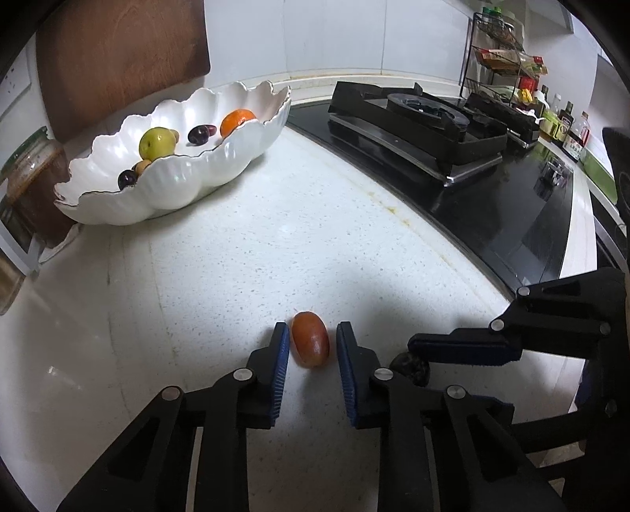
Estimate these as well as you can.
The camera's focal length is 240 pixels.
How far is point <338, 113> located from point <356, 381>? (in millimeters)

326 mm

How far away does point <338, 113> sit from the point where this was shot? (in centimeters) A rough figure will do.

28 cm

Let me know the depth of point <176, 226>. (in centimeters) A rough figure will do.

18 cm

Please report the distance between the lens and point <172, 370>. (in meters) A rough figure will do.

0.11 m

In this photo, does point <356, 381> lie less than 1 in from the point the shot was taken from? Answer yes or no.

no

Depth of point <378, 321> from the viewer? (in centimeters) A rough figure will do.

13 cm

